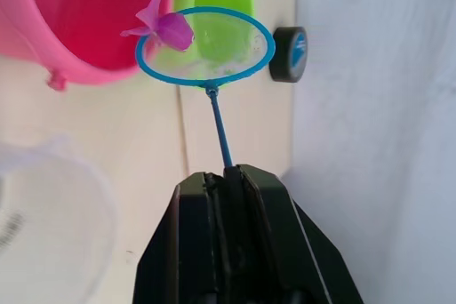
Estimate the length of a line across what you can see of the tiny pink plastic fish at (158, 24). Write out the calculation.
Actual span ≈ 3.5 cm
Edge pixels: (140, 11), (188, 46)
Span in pixels = √((188 − 140)² + (46 − 11)²) = 59 px
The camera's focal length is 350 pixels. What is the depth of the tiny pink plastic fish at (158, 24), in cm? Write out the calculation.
Depth = focal length × actual span / span in pixels = 350 × 3.5 / 59 = 20.8 cm
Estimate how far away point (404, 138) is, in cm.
62.8
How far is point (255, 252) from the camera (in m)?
0.065
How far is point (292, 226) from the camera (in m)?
0.064
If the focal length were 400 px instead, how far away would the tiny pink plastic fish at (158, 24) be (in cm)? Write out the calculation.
Depth = focal length × actual span / span in pixels = 400 × 3.5 / 59 = 23.7 cm
